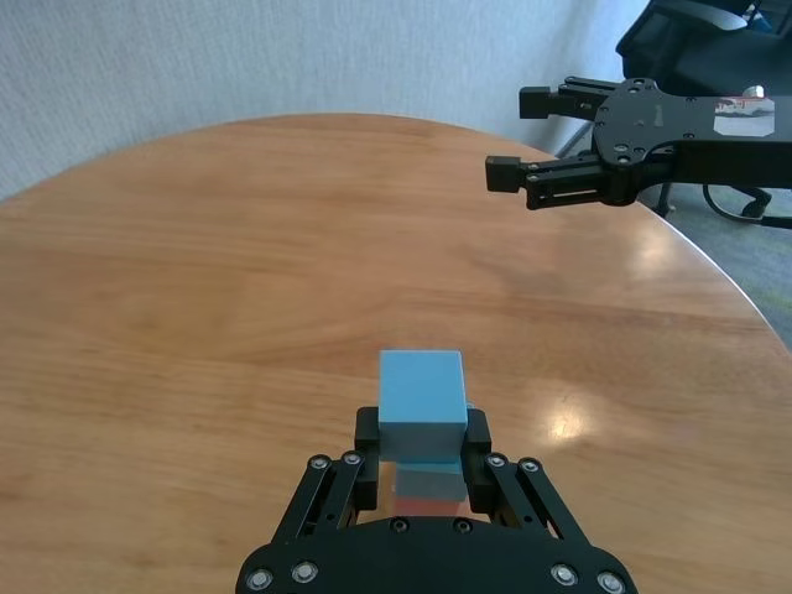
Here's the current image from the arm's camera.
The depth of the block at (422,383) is 17 centimeters.
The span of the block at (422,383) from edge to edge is 3 centimeters.
